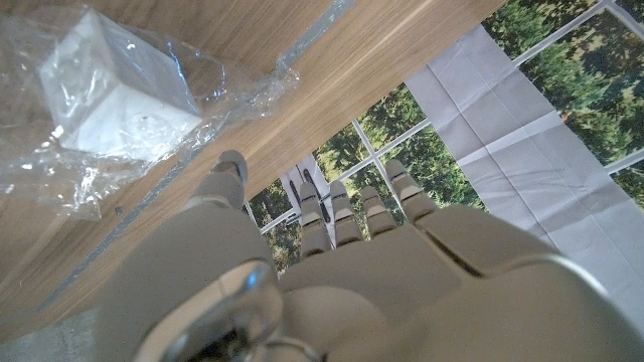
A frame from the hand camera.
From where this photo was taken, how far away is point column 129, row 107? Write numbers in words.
One hundred twenty-nine millimetres.
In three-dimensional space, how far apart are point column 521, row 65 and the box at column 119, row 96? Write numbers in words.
Five hundred twenty-seven millimetres.
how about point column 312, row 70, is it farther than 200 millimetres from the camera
Yes.
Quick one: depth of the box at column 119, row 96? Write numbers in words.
One hundred twenty-two millimetres.
